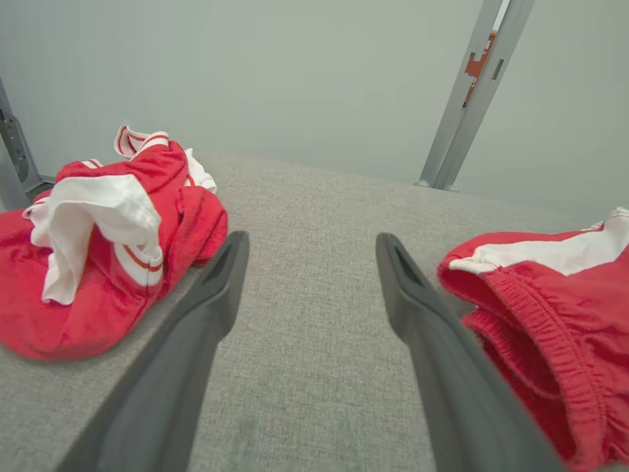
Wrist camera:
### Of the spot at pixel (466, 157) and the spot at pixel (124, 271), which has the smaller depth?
the spot at pixel (124, 271)

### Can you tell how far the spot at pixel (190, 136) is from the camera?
around 69.1 cm

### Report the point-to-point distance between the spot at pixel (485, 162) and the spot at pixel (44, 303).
around 74.1 cm

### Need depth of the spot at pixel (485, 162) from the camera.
around 67.3 cm

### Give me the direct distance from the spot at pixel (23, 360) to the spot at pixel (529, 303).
around 27.5 cm

